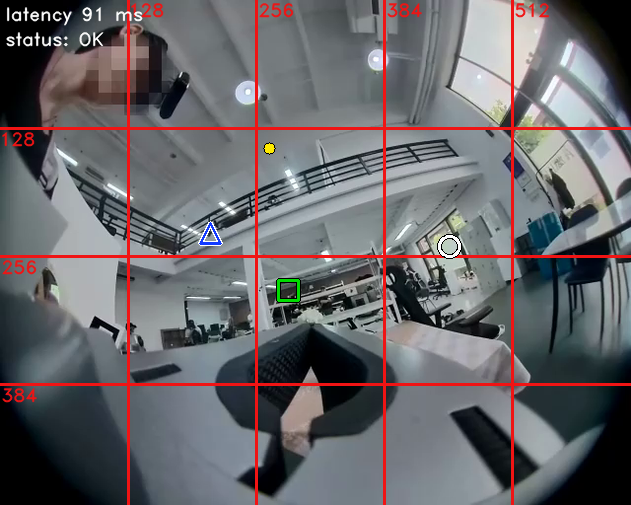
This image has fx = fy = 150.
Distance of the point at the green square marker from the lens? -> roughly 666 centimeters
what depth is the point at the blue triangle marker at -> roughly 319 centimeters
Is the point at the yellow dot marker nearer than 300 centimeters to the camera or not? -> no
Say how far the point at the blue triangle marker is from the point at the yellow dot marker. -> roughly 274 centimeters
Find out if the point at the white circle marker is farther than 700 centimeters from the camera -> no
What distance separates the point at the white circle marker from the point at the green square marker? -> roughly 657 centimeters
